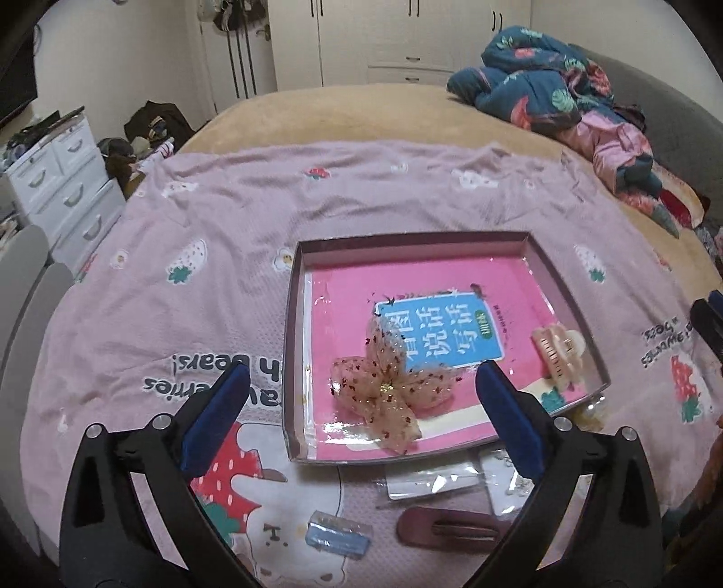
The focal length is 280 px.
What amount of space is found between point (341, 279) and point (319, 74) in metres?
2.409

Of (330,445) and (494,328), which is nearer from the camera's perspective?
(330,445)

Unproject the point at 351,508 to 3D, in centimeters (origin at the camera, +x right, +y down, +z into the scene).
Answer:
(-0.7, 17.0, 16.6)

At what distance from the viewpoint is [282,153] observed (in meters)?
0.515

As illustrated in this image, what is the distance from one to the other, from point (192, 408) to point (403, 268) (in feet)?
0.922

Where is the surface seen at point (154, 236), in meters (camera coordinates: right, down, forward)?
(-0.338, -0.084, 0.357)

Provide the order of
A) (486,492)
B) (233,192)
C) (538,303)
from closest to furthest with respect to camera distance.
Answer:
(486,492)
(538,303)
(233,192)

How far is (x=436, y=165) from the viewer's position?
1.563ft

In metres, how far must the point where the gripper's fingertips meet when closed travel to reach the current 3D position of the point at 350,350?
0.130

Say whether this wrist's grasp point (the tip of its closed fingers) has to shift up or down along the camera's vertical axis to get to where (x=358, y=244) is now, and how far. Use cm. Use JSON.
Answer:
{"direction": "up", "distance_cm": 8.6}

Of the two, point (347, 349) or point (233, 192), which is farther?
point (233, 192)

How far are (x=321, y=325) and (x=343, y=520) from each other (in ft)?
0.607

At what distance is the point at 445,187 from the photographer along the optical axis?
424 millimetres

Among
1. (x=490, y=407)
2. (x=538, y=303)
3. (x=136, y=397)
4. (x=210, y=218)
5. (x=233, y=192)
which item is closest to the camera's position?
(x=490, y=407)

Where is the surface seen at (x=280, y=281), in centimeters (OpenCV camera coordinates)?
(-9.0, -0.8, 30.4)

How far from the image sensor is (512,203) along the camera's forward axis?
411mm

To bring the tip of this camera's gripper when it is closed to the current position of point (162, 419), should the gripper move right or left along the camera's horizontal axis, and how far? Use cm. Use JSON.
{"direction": "left", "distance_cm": 6.0}

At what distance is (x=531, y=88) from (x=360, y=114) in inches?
27.66

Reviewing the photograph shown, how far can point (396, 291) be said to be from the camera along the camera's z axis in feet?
0.997

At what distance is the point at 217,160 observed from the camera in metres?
0.517

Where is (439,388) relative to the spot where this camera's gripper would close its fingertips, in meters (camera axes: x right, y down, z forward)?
(0.063, 0.046, 0.078)

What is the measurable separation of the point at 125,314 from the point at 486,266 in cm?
47.4

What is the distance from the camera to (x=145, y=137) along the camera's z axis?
124.3 centimetres

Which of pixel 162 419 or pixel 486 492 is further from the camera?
pixel 486 492

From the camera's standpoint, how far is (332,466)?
0.190m

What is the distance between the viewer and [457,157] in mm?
493

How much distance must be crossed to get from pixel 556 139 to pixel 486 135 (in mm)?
405
